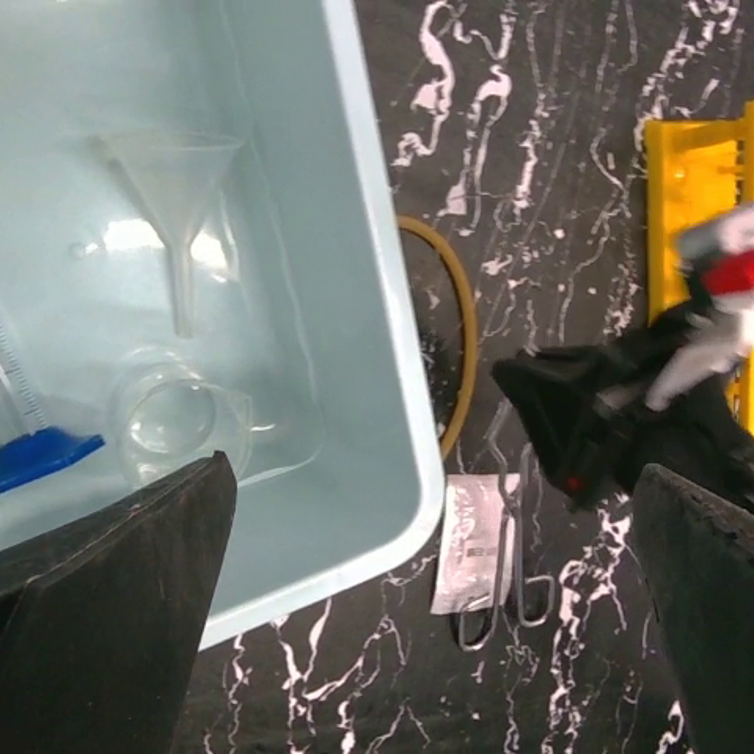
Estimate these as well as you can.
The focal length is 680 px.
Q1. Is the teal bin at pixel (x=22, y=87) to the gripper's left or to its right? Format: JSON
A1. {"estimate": "left"}

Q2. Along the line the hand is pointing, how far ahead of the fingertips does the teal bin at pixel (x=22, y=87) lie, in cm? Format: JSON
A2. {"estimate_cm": 21.7}

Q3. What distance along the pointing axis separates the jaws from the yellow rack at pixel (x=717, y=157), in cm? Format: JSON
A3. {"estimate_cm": 34.9}

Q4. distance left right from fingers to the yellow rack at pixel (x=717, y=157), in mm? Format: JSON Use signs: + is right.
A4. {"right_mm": 200}

